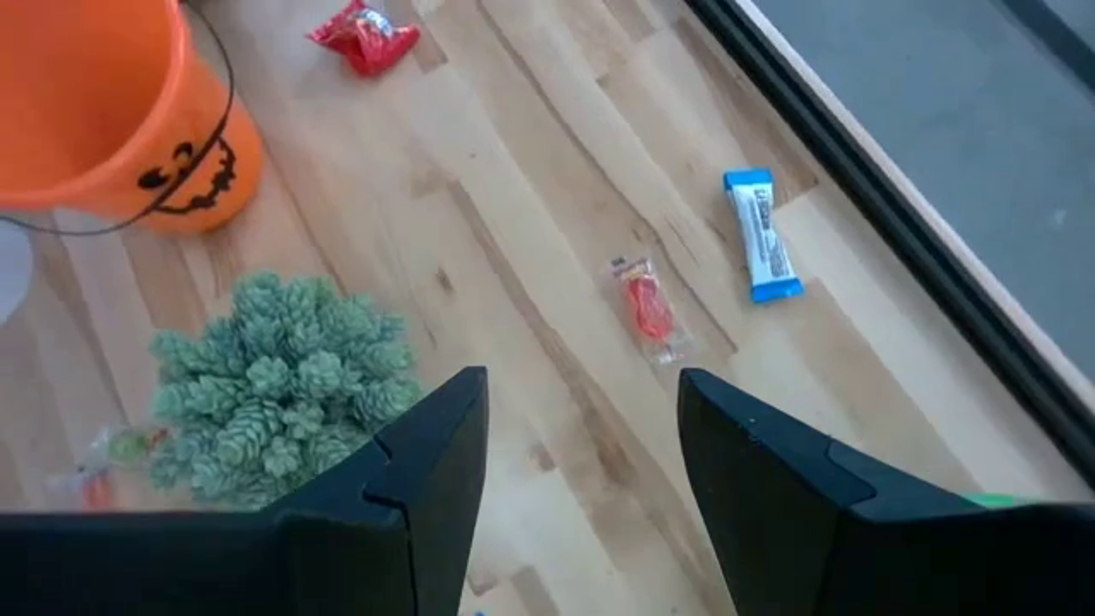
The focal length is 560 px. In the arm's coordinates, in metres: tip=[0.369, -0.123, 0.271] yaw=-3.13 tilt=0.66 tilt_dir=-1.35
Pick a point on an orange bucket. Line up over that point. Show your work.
Orange bucket: at (130, 144)
Where the gripper would land: (626, 448)
Gap right in the image ≈ -0.265 m
Gap up in the image ≈ 0.160 m
Image right, in the arm's axes = (cos(yaw), sin(yaw)) = (cos(-3.13), sin(-3.13)) = (-1.000, -0.012)
Image up, in the arm's axes = (-sin(yaw), cos(yaw)) = (0.012, -1.000)
Move = gap right * image right + gap up * image up = -0.265 * (-1.000, -0.012) + 0.160 * (0.012, -1.000) = (0.267, -0.157) m
Goal = tip + move = (0.369, -0.123) + (0.267, -0.157) = (0.636, -0.280) m
Length of the move = sqrt(0.267^2 + (-0.157)^2) = 0.310 m
Lined up to begin with (within 0.02 m)? 0.310 >= 0.02, so no
